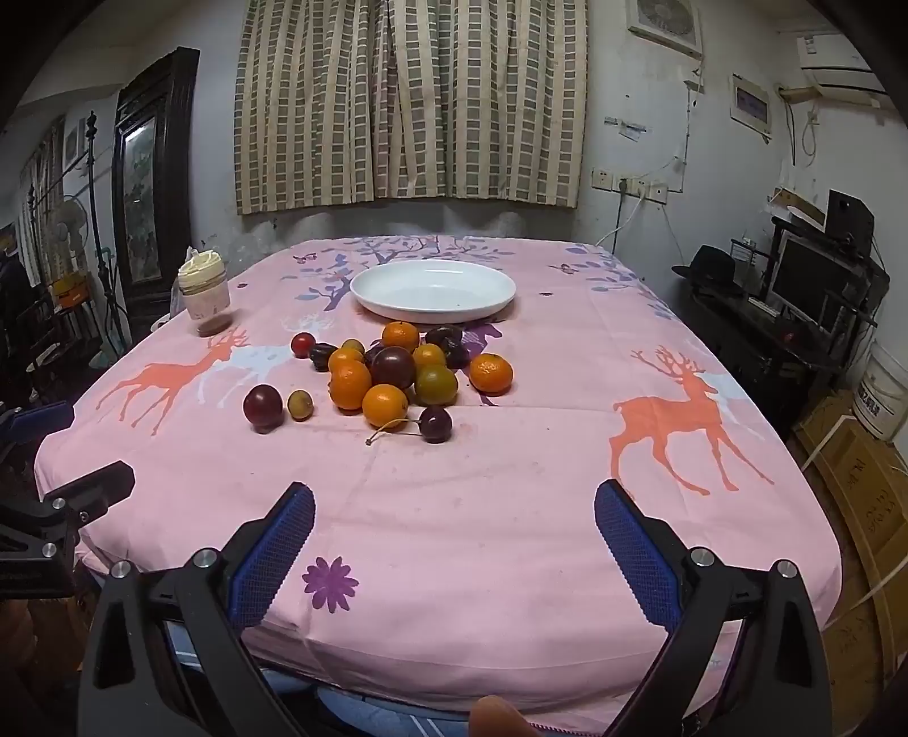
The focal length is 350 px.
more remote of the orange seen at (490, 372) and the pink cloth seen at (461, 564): The orange
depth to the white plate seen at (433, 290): 574 mm
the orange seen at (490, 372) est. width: 43 mm
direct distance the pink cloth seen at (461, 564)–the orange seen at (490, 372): 193 mm
